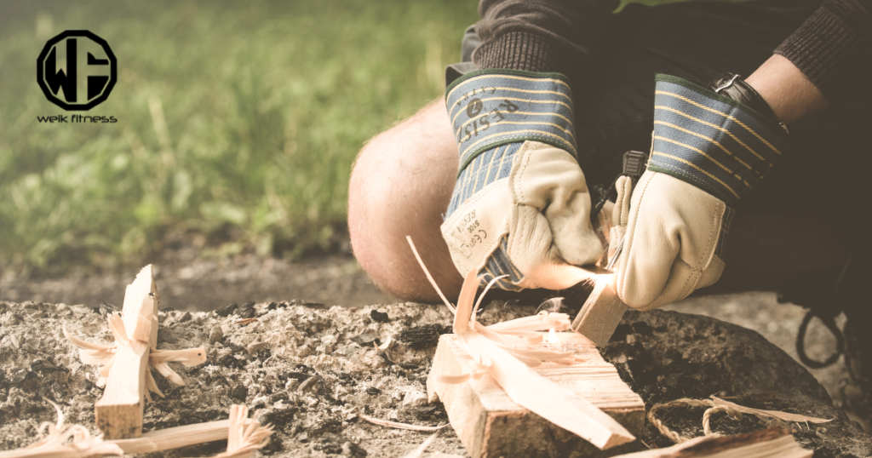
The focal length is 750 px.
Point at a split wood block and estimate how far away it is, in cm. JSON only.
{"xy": [516, 421], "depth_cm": 50.9}
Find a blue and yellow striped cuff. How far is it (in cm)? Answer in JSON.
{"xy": [711, 140], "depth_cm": 58.5}
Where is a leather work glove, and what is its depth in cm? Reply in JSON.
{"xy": [692, 186], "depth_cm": 58.6}
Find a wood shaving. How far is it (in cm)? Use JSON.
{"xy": [401, 425], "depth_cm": 58.4}
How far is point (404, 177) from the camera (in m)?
0.767
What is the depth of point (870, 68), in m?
0.620
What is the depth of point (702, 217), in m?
0.587
